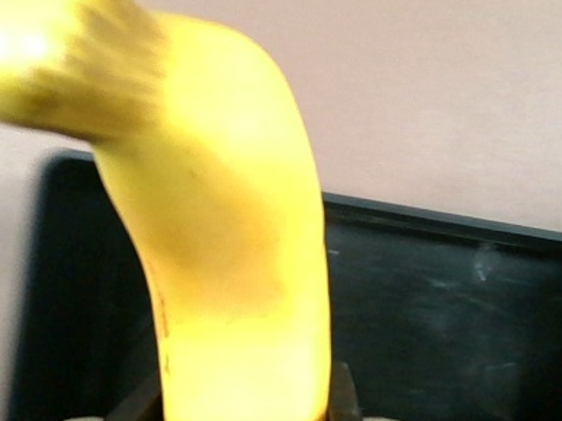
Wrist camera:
Next, the distance between the banana near (230, 280) and point (206, 378).
Answer: 23 millimeters.
I'd like to know the distance between point (99, 183) and point (490, 356).
(a) 248 millimeters
(b) 512 millimeters
Answer: a
Estimate the real-world distance between point (201, 263) and point (148, 5).
(a) 162 millimeters
(b) 273 millimeters
Answer: b
What's the camera depth reading for the banana near (230, 280)?
(a) 112 millimeters
(b) 58 millimeters
Answer: a
Using depth, how far is point (513, 68) from point (391, 186)?
(a) 51 millimeters
(b) 26 millimeters
(c) 102 millimeters
Answer: c
What depth does the camera see point (391, 186) at?
(a) 338 millimeters
(b) 709 millimeters
(c) 3126 millimeters
(d) 1489 millimeters
Answer: a
What's the depth to point (148, 5)?
(a) 208 millimeters
(b) 337 millimeters
(c) 548 millimeters
(d) 889 millimeters
Answer: b
Of point (206, 378) and point (513, 68), which lies nearer to the camera?
(a) point (206, 378)
(b) point (513, 68)
Answer: a
